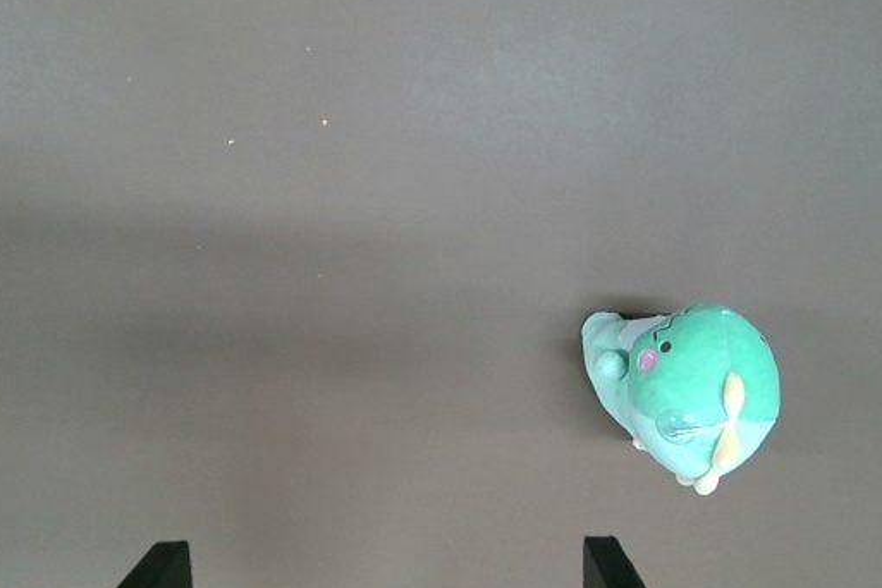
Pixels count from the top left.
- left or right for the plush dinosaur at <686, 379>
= right
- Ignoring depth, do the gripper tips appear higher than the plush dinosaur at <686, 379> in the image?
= no
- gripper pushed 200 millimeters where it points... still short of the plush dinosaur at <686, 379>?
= yes
